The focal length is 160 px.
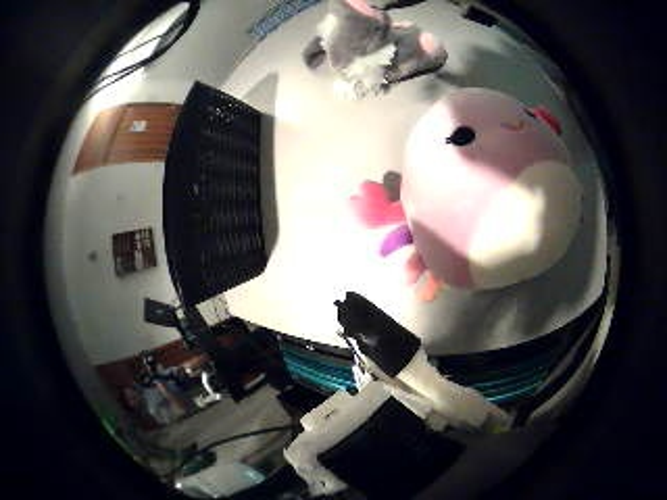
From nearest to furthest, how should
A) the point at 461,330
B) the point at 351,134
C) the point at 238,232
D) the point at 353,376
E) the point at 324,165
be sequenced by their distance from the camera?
the point at 461,330 < the point at 351,134 < the point at 324,165 < the point at 238,232 < the point at 353,376

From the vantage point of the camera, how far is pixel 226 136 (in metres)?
0.172

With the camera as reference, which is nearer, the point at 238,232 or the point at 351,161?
the point at 351,161

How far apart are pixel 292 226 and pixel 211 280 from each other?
0.423 ft

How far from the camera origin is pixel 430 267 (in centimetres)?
7.6

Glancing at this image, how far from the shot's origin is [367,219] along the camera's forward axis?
0.368ft

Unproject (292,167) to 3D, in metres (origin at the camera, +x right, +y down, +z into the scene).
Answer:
(-0.050, -0.105, 0.195)

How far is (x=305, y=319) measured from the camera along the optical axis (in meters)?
0.223

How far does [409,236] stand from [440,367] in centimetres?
22.4

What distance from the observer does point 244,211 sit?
0.214 metres

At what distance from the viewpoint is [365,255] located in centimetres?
15.9

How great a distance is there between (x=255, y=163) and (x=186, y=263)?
183mm

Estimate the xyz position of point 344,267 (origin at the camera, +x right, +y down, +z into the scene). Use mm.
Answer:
(17, 24, 174)

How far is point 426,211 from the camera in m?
0.066

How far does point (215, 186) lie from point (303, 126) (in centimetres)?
14.1

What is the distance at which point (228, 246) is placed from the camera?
0.190 m

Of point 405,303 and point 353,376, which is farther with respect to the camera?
point 353,376

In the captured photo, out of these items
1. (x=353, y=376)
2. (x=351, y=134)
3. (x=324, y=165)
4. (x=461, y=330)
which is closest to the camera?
(x=461, y=330)

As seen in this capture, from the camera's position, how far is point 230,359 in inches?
23.26

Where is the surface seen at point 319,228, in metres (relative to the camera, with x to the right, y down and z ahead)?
(-0.012, -0.021, 0.185)

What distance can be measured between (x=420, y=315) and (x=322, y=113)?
0.256 m

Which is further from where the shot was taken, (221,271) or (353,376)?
(353,376)

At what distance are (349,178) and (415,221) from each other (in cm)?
10.2
